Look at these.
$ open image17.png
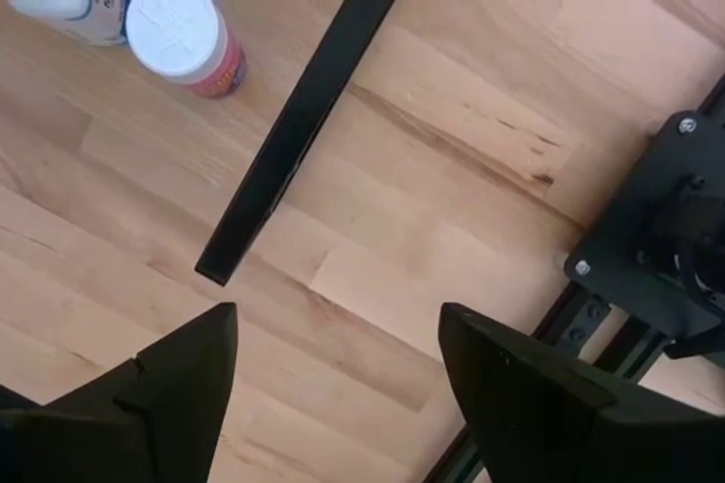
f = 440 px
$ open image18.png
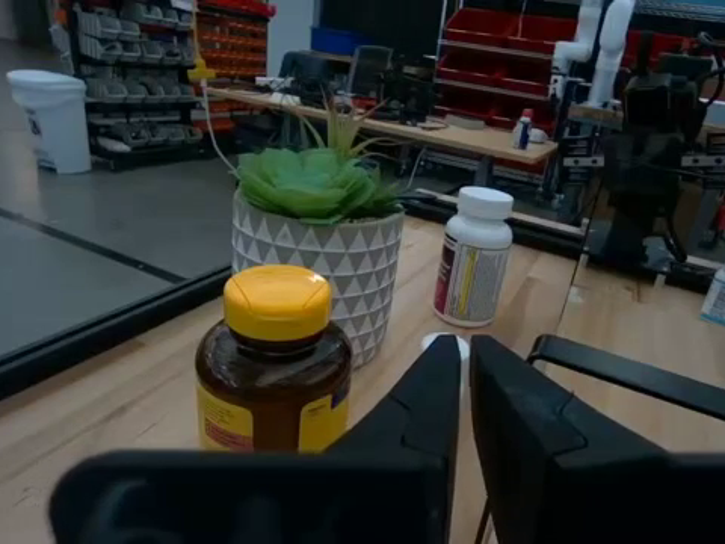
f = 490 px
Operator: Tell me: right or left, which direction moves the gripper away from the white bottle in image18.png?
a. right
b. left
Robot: b.
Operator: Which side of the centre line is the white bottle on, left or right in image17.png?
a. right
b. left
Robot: b.
